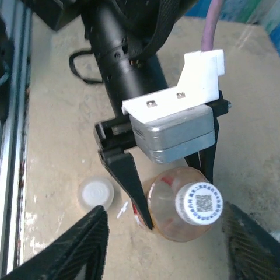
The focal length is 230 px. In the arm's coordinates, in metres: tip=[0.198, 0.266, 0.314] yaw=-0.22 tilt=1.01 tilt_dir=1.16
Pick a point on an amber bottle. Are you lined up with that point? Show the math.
Amber bottle: pixel (170, 219)
Where the gripper would land if lowered vertically: (109, 250)
Gap right in the image ≈ 0.032 m
Gap up in the image ≈ 0.014 m
Image right, in the arm's axes = (cos(yaw), sin(yaw)) = (cos(-0.22), sin(-0.22)) = (0.976, -0.218)
Image up, in the arm's axes = (-sin(yaw), cos(yaw)) = (0.218, 0.976)
Move = gap right × image right + gap up × image up = 0.032 × (0.976, -0.218) + 0.014 × (0.218, 0.976) = (0.034, 0.007) m
New position = tip + move = (0.198, 0.266) + (0.034, 0.007) = (0.232, 0.273) m
Distance to move = √(0.034² + 0.007²) = 0.035 m
Lined up (within 0.02 m)? 0.035 ≥ 0.02, so no
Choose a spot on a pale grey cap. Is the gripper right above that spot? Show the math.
Pale grey cap: pixel (95, 193)
Where the gripper would land if lowered vertically: (109, 250)
Gap right in the image ≈ -0.031 m
Gap up in the image ≈ 0.079 m
Image right, in the arm's axes = (cos(yaw), sin(yaw)) = (cos(-0.22), sin(-0.22)) = (0.976, -0.218)
Image up, in the arm's axes = (-sin(yaw), cos(yaw)) = (0.218, 0.976)
Move = gap right × image right + gap up × image up = -0.031 × (0.976, -0.218) + 0.079 × (0.218, 0.976) = (-0.013, 0.084) m
New position = tip + move = (0.198, 0.266) + (-0.013, 0.084) = (0.185, 0.350) m
Distance to move = √((-0.013)² + 0.084²) = 0.085 m
Lined up (within 0.02 m)? 0.085 ≥ 0.02, so no
